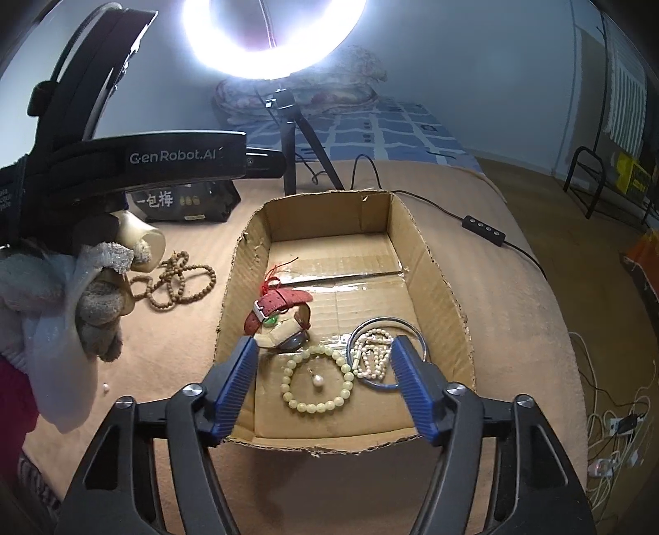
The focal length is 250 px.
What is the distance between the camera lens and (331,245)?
0.313 metres

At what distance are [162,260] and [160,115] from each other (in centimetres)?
71.2

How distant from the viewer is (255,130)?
0.837 metres

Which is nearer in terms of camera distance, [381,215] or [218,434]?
[218,434]

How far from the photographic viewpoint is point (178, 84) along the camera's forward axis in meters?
0.657

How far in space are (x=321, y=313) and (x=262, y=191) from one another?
302 millimetres

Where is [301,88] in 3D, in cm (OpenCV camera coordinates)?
(-9.8, -77.5, 85.3)

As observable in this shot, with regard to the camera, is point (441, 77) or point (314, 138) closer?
point (314, 138)

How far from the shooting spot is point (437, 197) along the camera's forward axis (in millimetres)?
387

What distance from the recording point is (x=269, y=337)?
22.7cm

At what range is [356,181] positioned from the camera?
0.441 metres

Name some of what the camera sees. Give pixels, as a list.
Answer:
- ring light (271, 37)

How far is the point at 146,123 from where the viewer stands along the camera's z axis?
23.10 inches

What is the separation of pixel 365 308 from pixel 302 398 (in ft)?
0.352

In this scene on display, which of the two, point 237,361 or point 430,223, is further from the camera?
point 430,223

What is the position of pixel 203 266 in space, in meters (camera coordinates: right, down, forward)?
(-0.158, -0.010, 0.304)

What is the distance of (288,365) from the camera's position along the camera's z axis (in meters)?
0.203

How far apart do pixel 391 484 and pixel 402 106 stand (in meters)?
1.437
